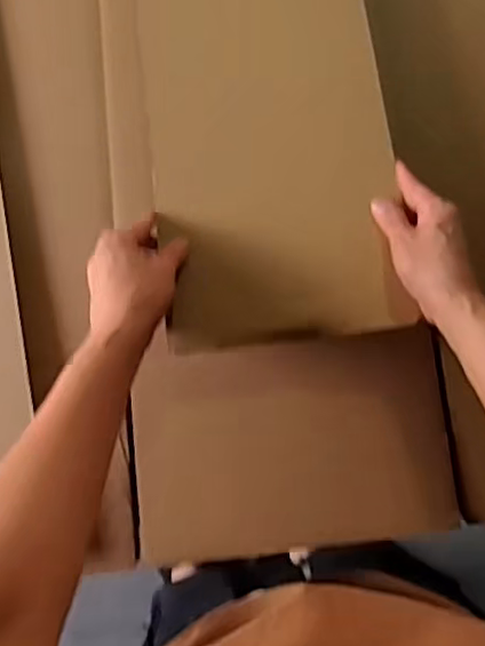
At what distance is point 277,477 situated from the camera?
632 millimetres

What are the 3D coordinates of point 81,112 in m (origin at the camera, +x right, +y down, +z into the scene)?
(-0.161, -0.214, 0.672)

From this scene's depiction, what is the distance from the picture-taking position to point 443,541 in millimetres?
954

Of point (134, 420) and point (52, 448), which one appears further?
point (134, 420)

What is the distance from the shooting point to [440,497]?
60.3 cm

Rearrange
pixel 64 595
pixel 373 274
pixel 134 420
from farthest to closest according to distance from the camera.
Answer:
pixel 134 420
pixel 373 274
pixel 64 595

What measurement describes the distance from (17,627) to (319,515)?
0.322m

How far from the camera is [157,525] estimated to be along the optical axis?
2.070 ft

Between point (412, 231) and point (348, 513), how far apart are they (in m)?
0.269

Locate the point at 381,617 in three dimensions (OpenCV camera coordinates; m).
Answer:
(0.065, 0.134, 0.322)

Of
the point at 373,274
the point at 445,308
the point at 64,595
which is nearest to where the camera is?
the point at 64,595

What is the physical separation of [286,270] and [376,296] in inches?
3.16

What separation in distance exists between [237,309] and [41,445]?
21.3cm

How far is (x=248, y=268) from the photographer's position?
581 millimetres

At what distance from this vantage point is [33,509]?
1.334 feet

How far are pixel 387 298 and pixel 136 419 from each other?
245 mm

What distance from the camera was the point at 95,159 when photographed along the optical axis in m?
0.670

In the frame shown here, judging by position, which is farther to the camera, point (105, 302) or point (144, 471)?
point (144, 471)

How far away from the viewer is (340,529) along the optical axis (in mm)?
639

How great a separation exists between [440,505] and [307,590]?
27.6cm

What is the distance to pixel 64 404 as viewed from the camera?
1.424 ft

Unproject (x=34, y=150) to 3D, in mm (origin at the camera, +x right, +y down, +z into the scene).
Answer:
(-203, -171, 660)
